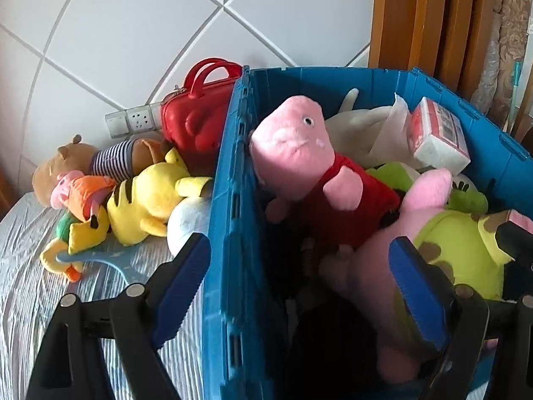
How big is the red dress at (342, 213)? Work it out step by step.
True span ≈ 10.1 cm
Endpoints: (319, 244), (371, 175)
Span in the image = √((371 − 319)² + (244 − 175)²) = 86 px
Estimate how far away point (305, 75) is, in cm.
52.3
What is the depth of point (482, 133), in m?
0.343
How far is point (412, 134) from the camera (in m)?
0.378
